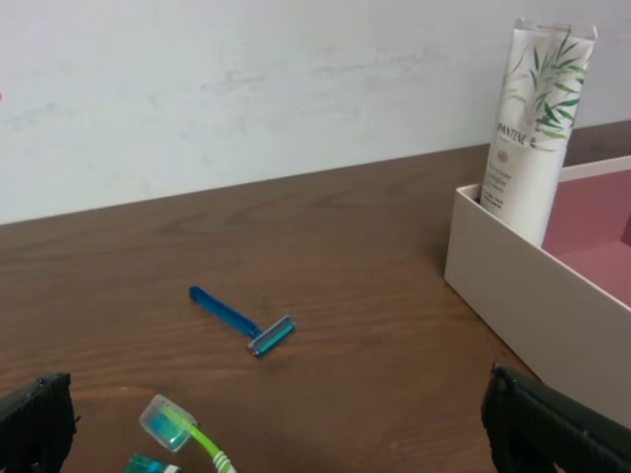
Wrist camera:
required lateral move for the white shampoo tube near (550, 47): right
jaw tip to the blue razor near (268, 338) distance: 24.5 centimeters
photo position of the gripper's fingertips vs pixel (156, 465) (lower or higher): higher
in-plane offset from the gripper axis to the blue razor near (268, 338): left 0.1 centimeters, then down 14.5 centimeters
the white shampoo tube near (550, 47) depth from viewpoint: 25.6 centimeters
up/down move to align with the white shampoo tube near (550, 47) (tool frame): up 6.3 centimeters
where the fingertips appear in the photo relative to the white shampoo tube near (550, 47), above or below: below
